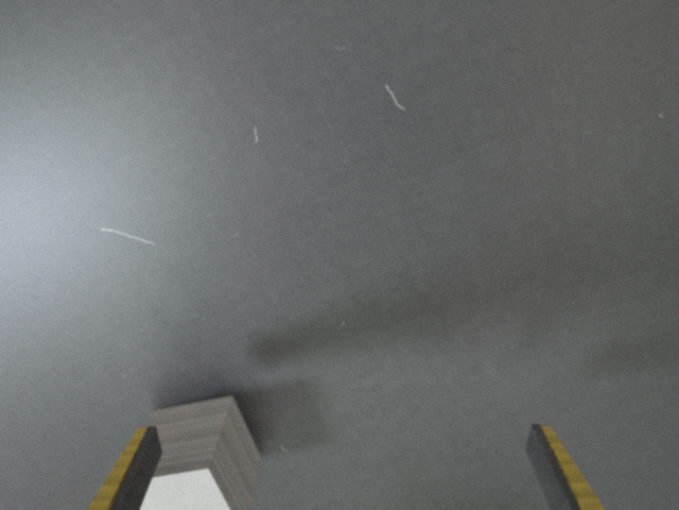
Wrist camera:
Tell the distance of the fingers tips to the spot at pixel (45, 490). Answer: 12.4 centimetres
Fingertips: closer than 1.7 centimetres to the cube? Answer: no
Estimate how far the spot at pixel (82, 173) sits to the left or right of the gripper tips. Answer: 6.6 centimetres to the left
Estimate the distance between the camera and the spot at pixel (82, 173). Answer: 12.0 centimetres
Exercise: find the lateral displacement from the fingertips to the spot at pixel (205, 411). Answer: 4.2 centimetres to the left
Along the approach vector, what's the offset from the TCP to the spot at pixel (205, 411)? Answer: 2.0 centimetres
